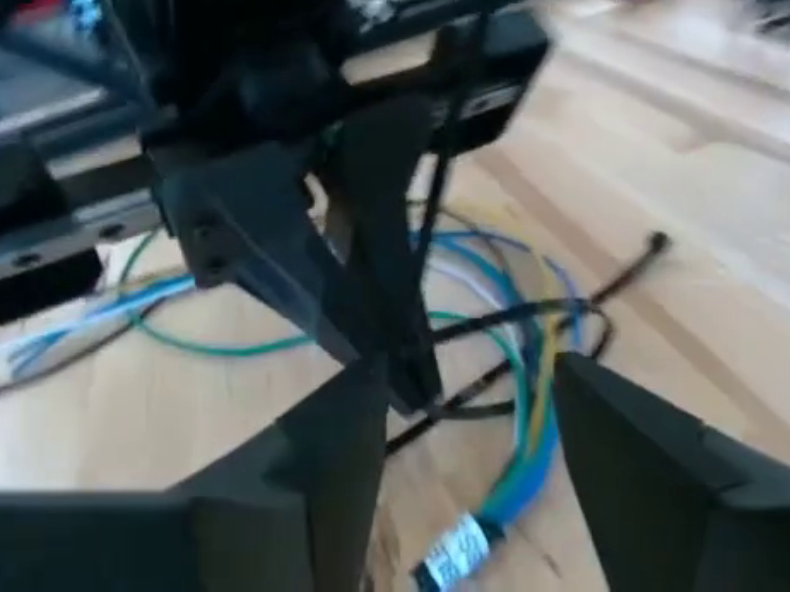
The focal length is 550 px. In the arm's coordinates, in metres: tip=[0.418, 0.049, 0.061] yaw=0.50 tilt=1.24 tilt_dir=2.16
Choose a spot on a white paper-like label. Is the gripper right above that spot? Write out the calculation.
White paper-like label: pixel (459, 551)
Where the gripper would land: (528, 541)
Error right in the picture ≈ -0.018 m
Error up in the picture ≈ -0.004 m
Picture right, in the arm's axes = (cos(yaw), sin(yaw)) = (cos(0.50), sin(0.50)) = (0.878, 0.479)
Picture up, in the arm's axes = (-sin(yaw), cos(yaw)) = (-0.479, 0.878)
Move = error right * picture right + error up * picture up = -0.018 * (0.878, 0.479) + (-0.004) * (-0.479, 0.878) = (-0.014, -0.012) m
Goal = tip + move = (0.418, 0.049) + (-0.014, -0.012) = (0.404, 0.037) m
Distance to move = sqrt((-0.014)^2 + (-0.012)^2) = 0.018 m
Lined up (within 0.02 m)? 0.018 < 0.02, so yes
